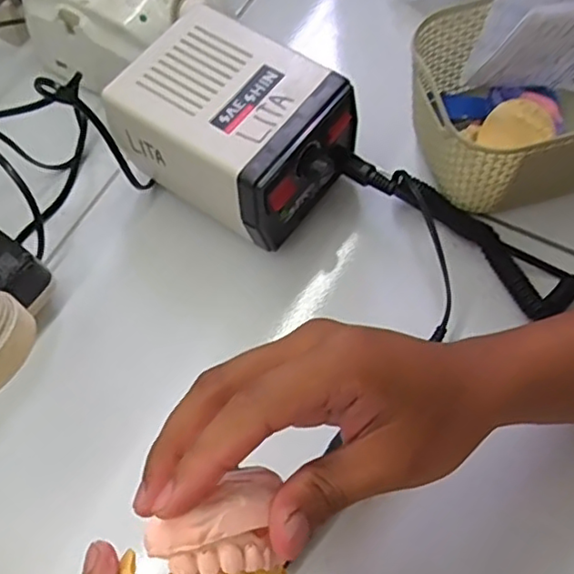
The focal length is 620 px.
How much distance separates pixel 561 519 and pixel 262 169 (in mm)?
275

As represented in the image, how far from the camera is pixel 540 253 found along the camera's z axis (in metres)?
0.419

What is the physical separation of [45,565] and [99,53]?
13.57 inches

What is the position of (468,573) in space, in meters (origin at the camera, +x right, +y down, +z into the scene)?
(0.110, 0.174, 0.360)

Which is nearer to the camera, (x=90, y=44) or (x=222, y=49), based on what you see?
(x=222, y=49)

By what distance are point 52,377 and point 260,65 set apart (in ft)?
0.795

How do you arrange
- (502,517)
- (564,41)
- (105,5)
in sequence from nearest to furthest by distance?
(502,517) < (564,41) < (105,5)

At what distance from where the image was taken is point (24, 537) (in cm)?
37.6

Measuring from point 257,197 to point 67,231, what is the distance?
167 millimetres

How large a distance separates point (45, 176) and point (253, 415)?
329 mm

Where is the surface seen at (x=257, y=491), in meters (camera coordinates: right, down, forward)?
(-0.010, 0.074, 0.221)

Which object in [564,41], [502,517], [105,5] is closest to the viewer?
[502,517]

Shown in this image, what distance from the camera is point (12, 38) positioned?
54.4 centimetres

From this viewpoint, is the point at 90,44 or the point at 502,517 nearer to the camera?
the point at 502,517

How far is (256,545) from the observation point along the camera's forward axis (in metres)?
0.213

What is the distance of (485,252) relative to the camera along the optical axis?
41.0 centimetres

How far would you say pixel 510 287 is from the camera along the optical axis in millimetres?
397

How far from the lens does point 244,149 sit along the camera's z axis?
36.6cm

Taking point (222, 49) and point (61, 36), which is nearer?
point (222, 49)

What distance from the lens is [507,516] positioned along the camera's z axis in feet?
1.210

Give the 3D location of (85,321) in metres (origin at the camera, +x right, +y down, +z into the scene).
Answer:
(-0.136, 0.024, 0.431)

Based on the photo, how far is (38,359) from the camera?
42.3cm

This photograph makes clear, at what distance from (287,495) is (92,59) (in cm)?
37.4
